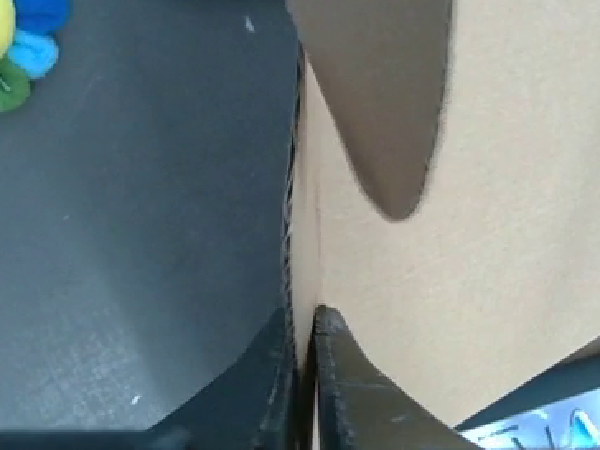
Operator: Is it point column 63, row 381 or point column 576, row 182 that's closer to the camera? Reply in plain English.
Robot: Point column 576, row 182 is closer to the camera.
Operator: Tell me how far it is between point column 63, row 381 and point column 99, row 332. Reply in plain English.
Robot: 1 inch
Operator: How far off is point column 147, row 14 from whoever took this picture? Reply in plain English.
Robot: It's 10 inches away.
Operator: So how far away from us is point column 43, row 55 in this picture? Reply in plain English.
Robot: That's 9 inches.
